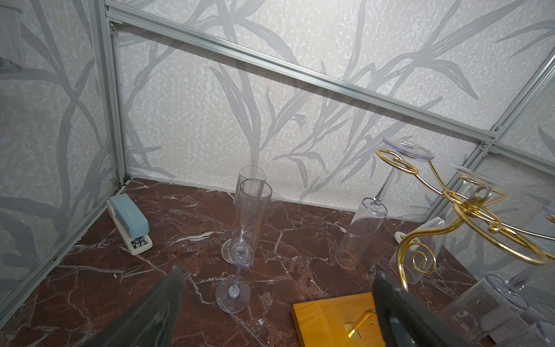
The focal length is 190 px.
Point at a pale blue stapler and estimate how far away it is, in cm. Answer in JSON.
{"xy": [130, 219], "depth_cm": 38.9}
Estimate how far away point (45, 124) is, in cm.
35.6
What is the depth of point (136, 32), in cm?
45.1
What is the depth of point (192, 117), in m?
0.562
